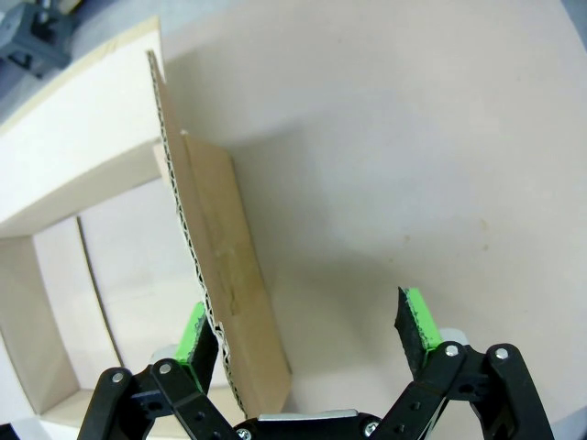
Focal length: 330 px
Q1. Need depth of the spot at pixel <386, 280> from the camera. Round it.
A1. Roughly 31cm.

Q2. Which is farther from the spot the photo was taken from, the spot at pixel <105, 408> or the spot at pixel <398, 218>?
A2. The spot at pixel <398, 218> sits farther back.

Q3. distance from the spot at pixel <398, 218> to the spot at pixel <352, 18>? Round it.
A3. That's roughly 22cm.

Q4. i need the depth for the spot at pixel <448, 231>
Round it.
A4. Roughly 30cm.

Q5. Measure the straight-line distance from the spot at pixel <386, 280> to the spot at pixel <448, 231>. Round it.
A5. About 8cm apart.

